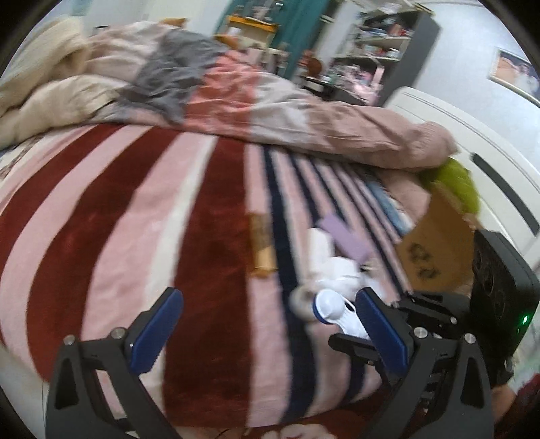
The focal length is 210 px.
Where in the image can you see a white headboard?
[473,142]

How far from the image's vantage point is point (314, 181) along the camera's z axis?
0.445 metres

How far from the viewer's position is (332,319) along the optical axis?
0.146 metres

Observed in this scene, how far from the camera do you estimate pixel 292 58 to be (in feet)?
6.640

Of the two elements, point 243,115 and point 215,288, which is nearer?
point 215,288

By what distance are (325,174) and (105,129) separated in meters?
0.532

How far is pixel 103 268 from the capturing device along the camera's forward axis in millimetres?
141

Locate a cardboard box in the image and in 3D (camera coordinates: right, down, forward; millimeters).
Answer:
(435, 250), at (290, 38, 273)

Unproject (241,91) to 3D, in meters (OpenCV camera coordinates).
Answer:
(-0.066, -0.333, 0.421)

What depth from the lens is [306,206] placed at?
0.353 metres

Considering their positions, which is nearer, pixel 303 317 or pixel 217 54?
pixel 303 317

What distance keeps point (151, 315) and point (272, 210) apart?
0.243 m

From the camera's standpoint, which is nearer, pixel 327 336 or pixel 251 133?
pixel 327 336

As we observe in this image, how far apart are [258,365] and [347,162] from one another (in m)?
0.708

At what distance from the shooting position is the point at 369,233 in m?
0.378

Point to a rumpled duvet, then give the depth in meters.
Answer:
(236, 95), 0.419 meters

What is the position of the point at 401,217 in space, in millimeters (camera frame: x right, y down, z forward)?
(395, -32, 529)

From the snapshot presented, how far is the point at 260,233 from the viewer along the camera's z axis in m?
0.235

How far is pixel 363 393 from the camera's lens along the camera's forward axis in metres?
0.151

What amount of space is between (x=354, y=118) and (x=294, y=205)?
429 mm
